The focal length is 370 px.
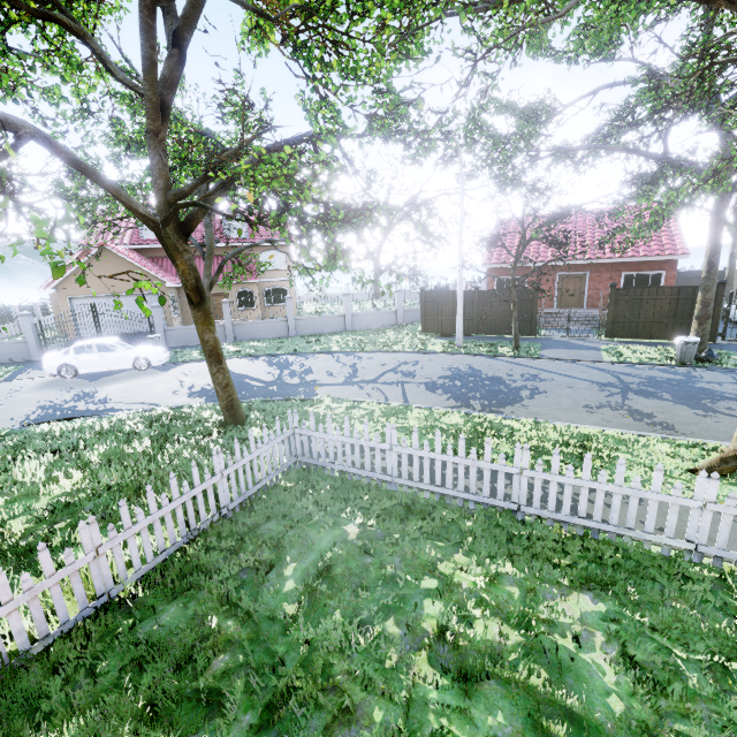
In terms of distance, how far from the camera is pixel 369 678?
3295 millimetres

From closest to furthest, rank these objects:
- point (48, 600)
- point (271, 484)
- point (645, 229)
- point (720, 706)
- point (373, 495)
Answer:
point (720, 706) → point (48, 600) → point (373, 495) → point (271, 484) → point (645, 229)

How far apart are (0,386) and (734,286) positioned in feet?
157

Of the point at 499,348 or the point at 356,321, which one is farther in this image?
the point at 356,321

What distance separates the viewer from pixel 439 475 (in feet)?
19.2

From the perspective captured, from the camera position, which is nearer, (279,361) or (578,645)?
(578,645)

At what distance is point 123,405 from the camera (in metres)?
11.8

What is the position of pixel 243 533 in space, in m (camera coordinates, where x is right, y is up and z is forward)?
(-1.80, -2.38, 5.30)

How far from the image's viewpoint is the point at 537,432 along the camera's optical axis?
8430 mm

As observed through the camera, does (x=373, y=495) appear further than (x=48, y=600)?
Yes

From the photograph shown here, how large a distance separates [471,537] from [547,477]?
1.33m

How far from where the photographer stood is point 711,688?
10.2 feet

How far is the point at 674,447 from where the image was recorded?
755 cm

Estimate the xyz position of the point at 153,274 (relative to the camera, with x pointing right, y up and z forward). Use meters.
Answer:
(-13.75, 6.01, 23.59)

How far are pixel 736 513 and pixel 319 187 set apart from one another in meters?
13.1

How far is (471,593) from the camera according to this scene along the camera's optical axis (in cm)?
413

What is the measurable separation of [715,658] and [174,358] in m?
20.1

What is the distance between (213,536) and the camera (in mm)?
5188

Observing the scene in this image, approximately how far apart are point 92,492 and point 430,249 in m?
7.43

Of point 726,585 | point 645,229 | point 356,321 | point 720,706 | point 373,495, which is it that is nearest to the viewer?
point 720,706

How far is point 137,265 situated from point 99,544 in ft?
78.4

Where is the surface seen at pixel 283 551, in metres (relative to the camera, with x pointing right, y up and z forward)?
(-1.12, -2.42, 4.88)

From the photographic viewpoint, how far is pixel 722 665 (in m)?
3.30
